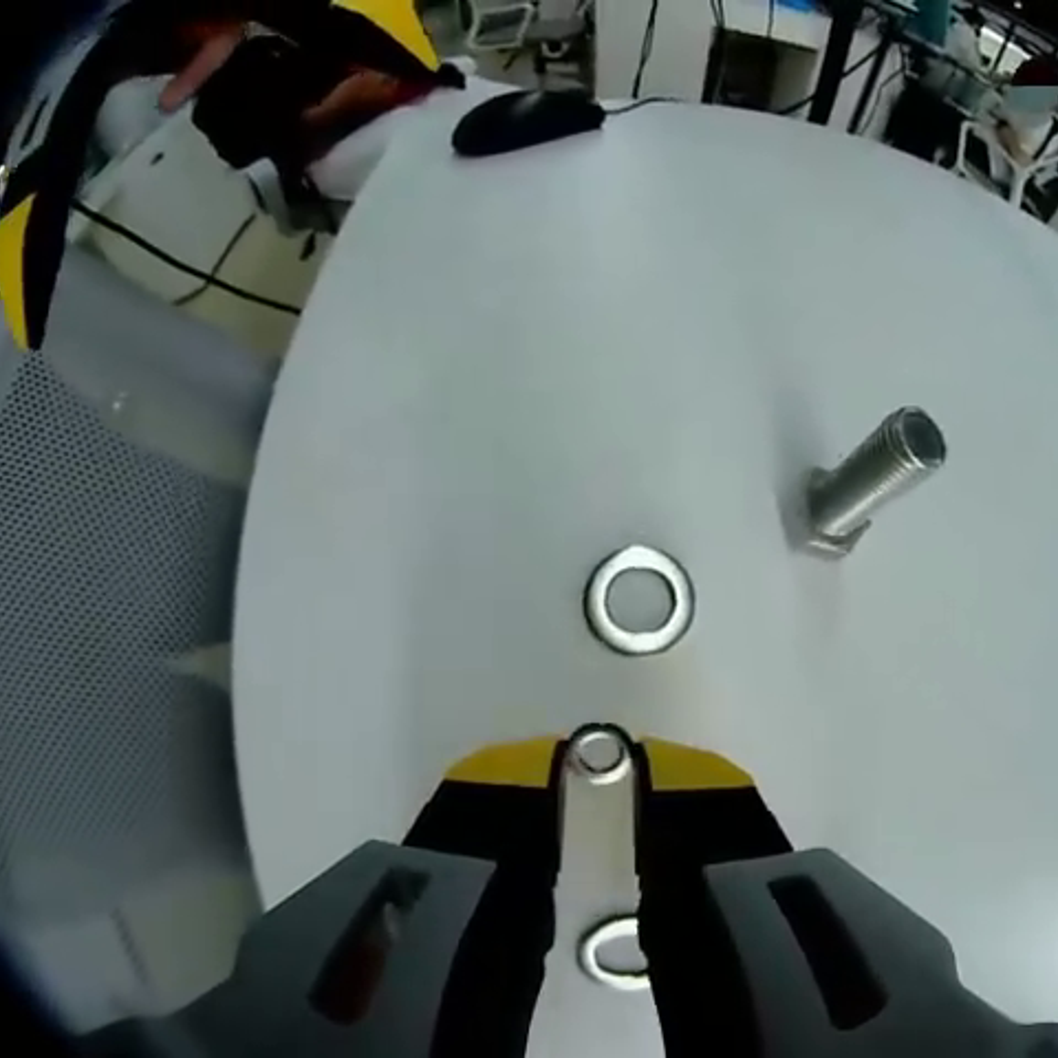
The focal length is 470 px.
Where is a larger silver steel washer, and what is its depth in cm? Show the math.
Pixel: (649, 560)
Edges: (615, 650), (663, 553)
Span in pixels = sqrt((663 - 615)**2 + (650 - 553)**2) = 108 px
Actual span ~ 3.4 cm
Distance from the camera = focal length * actual span / span in pixels = 470 * 3.4 / 108 = 14.8 cm
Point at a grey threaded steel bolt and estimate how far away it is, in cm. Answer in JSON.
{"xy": [904, 450], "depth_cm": 9.0}
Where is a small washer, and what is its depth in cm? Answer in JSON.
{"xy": [620, 926], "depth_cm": 11.4}
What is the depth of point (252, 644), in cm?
14.5
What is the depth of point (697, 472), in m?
0.158
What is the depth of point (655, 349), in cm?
17.4
